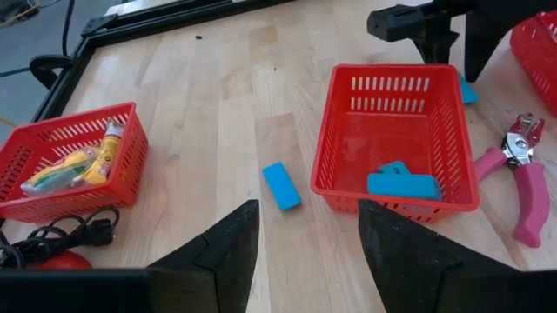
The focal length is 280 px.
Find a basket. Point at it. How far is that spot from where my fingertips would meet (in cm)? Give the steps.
Where the fingertips would meet: pixel (307, 209), depth ≈ 11.0 cm
Basket: pixel (393, 114), depth ≈ 31.1 cm
Ahead = object depth - fingertip depth = 31.1 - 11.0 = 20.1 cm
Right of the fingertips ≈ 11.5 cm
Down from the fingertips ≈ -7.0 cm
Straight-line distance = √(ahead² + right² + down²) = √(20.1² + 11.5² + (-7.0)²) = 24.2 cm
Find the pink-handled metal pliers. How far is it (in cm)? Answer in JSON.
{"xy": [515, 152], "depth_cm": 24.6}
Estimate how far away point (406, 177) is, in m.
0.24
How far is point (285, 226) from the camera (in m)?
0.26
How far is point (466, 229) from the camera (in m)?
0.23
